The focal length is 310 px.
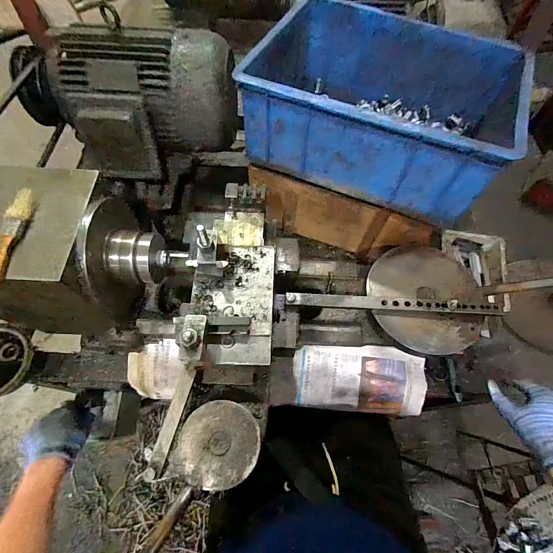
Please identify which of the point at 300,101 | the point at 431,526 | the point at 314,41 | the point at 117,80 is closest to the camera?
the point at 300,101

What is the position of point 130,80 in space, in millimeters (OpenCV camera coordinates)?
(-237, -315, 528)

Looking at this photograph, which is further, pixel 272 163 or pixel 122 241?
pixel 272 163

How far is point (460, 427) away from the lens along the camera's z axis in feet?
3.939

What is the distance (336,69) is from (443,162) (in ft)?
1.228

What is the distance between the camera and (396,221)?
21.99 inches

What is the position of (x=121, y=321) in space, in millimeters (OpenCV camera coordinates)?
(-236, 71, 466)

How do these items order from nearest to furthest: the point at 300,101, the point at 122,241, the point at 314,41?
the point at 122,241
the point at 300,101
the point at 314,41

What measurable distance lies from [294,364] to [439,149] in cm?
39.8

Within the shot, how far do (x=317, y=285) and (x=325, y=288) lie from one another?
1.4 cm

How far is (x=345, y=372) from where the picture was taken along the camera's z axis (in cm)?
54.3

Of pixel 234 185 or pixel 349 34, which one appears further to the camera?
pixel 349 34

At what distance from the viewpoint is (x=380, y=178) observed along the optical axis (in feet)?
1.623

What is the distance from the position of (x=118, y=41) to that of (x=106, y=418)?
0.664 metres

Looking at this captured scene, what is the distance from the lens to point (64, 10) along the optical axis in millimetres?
697

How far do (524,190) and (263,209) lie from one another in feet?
7.120

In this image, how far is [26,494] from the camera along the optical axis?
1.261ft

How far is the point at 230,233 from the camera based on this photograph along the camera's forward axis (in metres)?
0.522

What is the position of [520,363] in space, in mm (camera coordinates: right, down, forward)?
(1158, 419, 1422)

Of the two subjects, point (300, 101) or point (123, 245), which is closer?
point (123, 245)

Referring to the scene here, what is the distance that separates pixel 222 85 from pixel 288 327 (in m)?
0.434

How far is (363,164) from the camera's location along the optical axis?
1.589 ft

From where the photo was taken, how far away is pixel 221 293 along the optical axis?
42.6 cm
